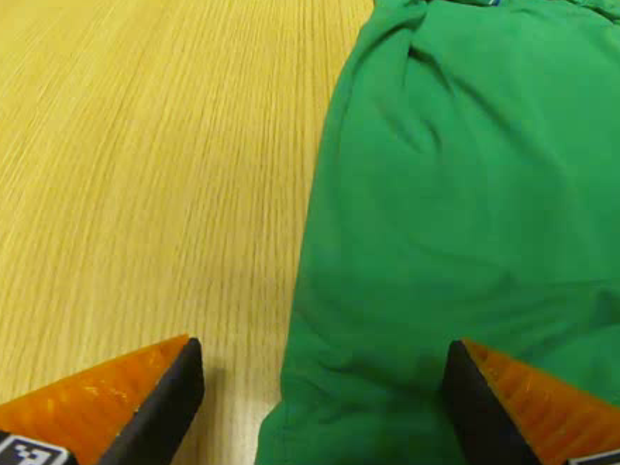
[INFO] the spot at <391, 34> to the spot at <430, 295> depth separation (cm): 7.4
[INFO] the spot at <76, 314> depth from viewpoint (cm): 17.2
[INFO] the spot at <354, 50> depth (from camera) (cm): 24.1
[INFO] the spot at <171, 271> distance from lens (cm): 18.5
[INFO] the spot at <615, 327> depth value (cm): 16.1
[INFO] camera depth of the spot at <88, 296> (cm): 17.6
